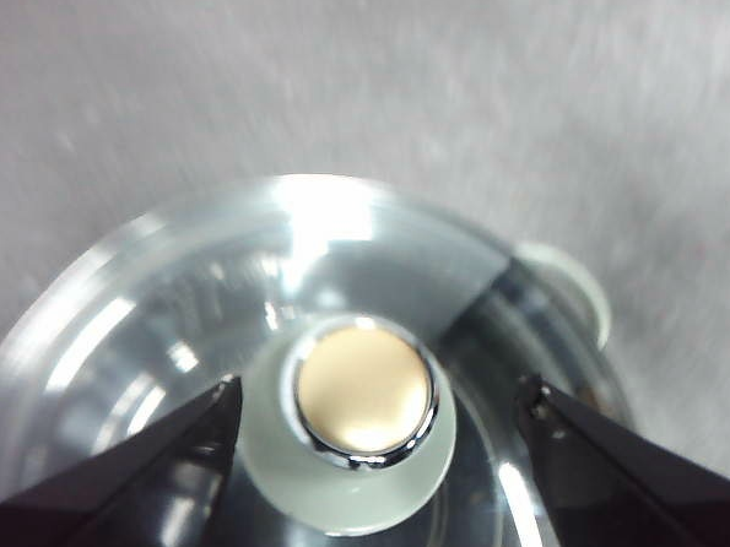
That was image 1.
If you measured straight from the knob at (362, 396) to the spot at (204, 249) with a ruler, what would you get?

115 mm

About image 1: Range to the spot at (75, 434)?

218 mm

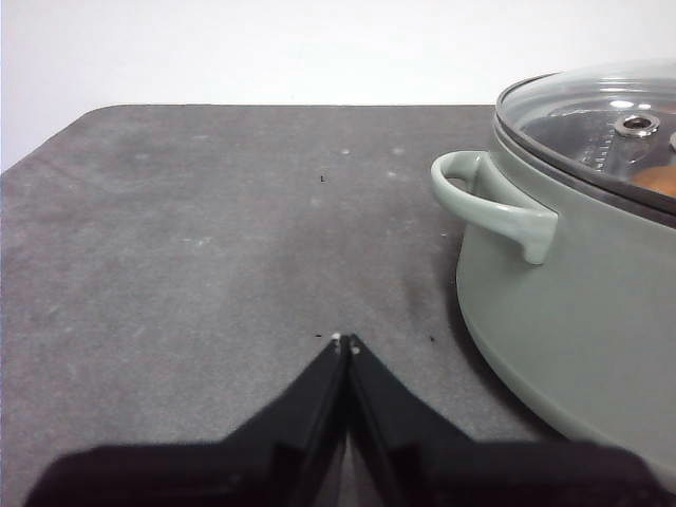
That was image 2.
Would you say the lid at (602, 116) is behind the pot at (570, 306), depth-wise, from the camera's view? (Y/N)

Y

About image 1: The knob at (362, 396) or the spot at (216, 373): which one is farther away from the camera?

the spot at (216, 373)

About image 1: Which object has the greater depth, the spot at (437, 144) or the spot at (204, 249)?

the spot at (437, 144)

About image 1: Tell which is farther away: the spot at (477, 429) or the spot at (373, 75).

the spot at (373, 75)

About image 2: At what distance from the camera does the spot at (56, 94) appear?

708 mm

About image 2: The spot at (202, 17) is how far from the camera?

666 mm

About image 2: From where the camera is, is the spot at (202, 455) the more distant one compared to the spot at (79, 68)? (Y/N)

N

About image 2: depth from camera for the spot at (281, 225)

427 mm

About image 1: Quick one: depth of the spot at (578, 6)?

632 mm

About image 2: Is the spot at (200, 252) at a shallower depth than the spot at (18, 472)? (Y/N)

N

